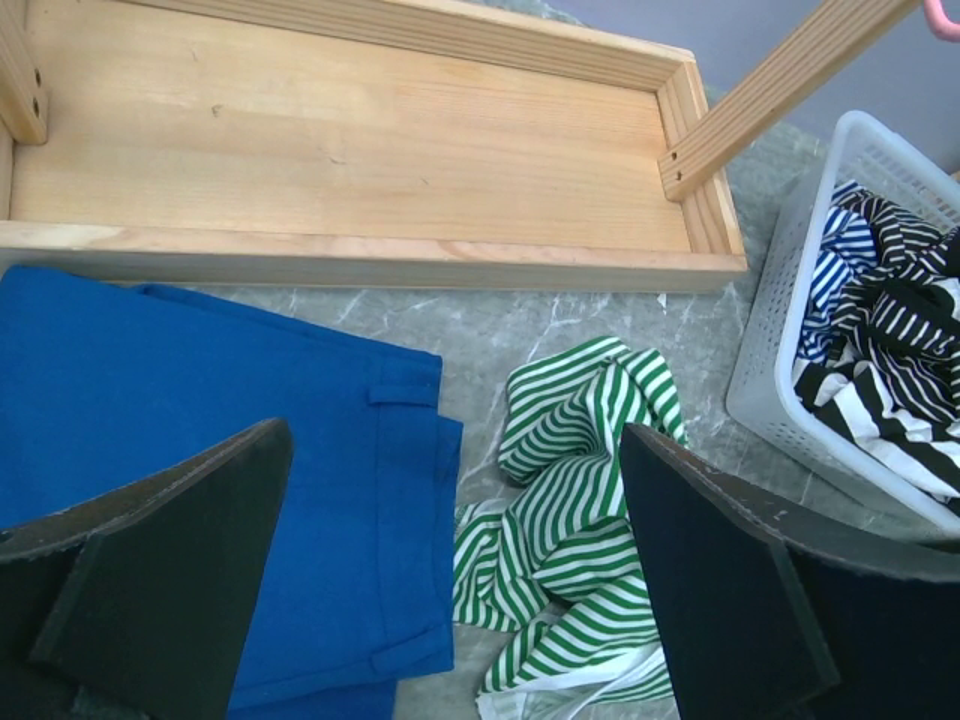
[INFO] the green-striped cloth at (558, 540) from gripper fingertips: 23.8 cm
[INFO] the blue cloth at (138, 375) L/R of the jaws: left
[INFO] the wooden post at (842, 29) left/right of gripper: right
[INFO] forward gap from the fingertips along the approach axis to the blue cloth at (138, 375): 12.7 cm
[INFO] the wooden post at (842, 29) along-axis offset from fingertips: 35.0 cm
